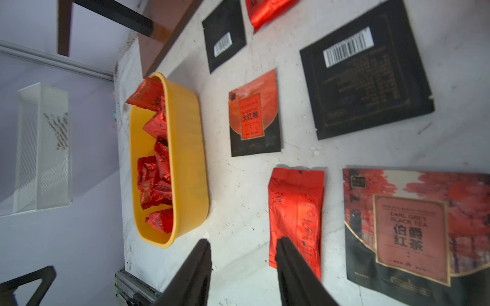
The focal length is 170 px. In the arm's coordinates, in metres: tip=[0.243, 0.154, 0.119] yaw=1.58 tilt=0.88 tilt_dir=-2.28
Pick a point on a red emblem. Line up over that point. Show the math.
Red emblem: pixel (411, 225)
Where the gripper would land: (307, 213)
Error right in the image ≈ 0.070 m
Error up in the image ≈ 0.002 m
Image right, in the arm's axes = (cos(yaw), sin(yaw)) = (cos(1.58), sin(1.58)) = (-0.009, 1.000)
Image up, in the arm's axes = (-sin(yaw), cos(yaw)) = (-1.000, -0.009)
Move = error right · image right + error up · image up = 0.070 · (-0.009, 1.000) + 0.002 · (-1.000, -0.009) = (-0.003, 0.070) m
Goal = tip + move = (0.243, 0.154) + (-0.003, 0.070) = (0.240, 0.224) m
Length of the move = √((-0.003)² + 0.070²) = 0.070 m
Lined up to begin with (within 0.02 m)? 0.070 ≥ 0.02, so no
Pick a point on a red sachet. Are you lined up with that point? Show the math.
Red sachet: pixel (296, 209)
Where the gripper would land: (307, 213)
Error right in the image ≈ -0.010 m
Error up in the image ≈ 0.001 m
Image right, in the arm's axes = (cos(yaw), sin(yaw)) = (cos(1.58), sin(1.58)) = (-0.009, 1.000)
Image up, in the arm's axes = (-sin(yaw), cos(yaw)) = (-1.000, -0.009)
Move = error right · image right + error up · image up = -0.010 · (-0.009, 1.000) + 0.001 · (-1.000, -0.009) = (-0.001, -0.010) m
Goal = tip + move = (0.243, 0.154) + (-0.001, -0.010) = (0.242, 0.144) m
Length of the move = √((-0.001)² + (-0.010)²) = 0.010 m
Lined up (within 0.02 m)? 0.010 < 0.02, so yes
